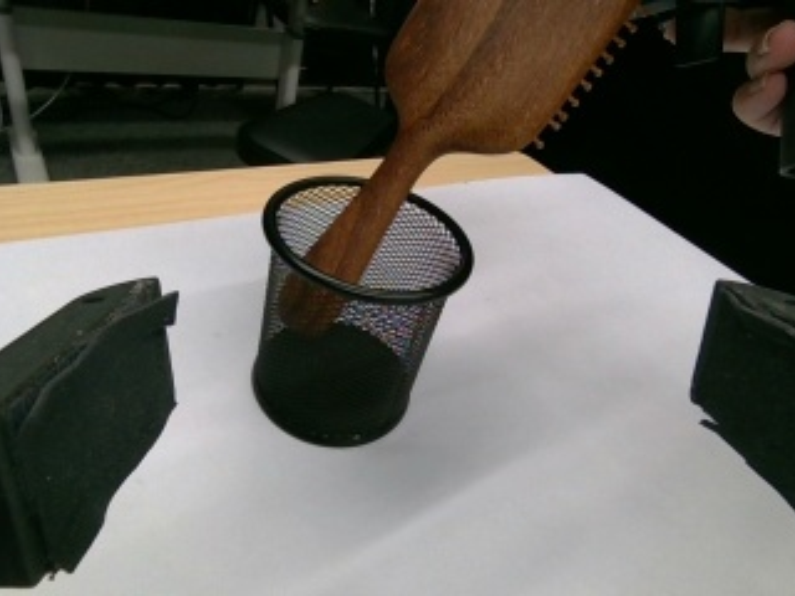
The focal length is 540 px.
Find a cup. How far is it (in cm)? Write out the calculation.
Pixel: (334, 378)
Edges: (265, 307), (439, 318)
Apparent span = √((439 - 265)² + (318 - 307)²) = 174 px
Real span ≈ 7.5 cm
Depth = focal length × real span / apparent span = 540 × 7.5 / 174 = 23.3 cm
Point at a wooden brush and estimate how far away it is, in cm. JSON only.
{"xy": [490, 58], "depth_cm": 22.1}
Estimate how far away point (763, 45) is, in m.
0.186
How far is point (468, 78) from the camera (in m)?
0.223
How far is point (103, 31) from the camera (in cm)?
136.3
